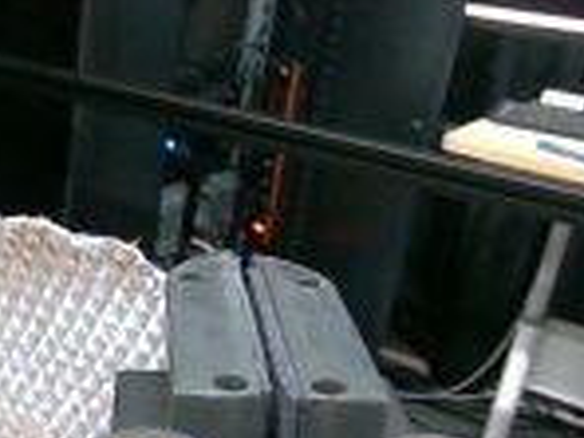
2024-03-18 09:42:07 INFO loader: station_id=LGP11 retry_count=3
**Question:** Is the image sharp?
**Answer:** No, it looks blurry and low in detail.

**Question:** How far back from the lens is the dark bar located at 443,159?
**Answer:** 1.05 m

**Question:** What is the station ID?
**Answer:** The station ID is LGP11.

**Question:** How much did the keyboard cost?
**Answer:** The photo can't show what the keyboard cost.

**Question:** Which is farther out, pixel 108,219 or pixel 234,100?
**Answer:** Pixel 234,100

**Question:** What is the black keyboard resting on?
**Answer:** Desk

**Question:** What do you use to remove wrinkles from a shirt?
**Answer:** An iron

